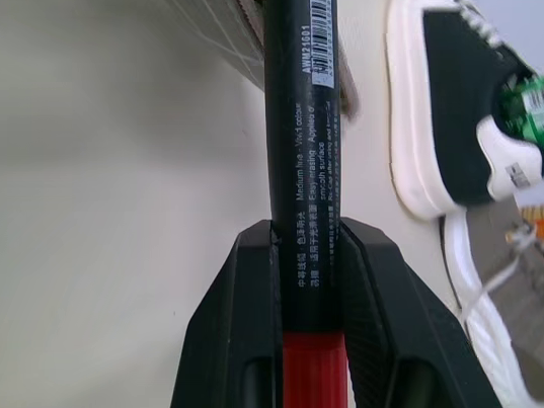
Input: Let me know the depth of point column 379, row 298.
Output: That's 0.065 m.
Input: Where in the image do you see a red marker, and how far from the camera (in metres)?
Output: column 305, row 155, 0.088 m
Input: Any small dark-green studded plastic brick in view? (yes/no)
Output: no
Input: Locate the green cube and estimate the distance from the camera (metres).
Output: There isn't a green cube in this view.
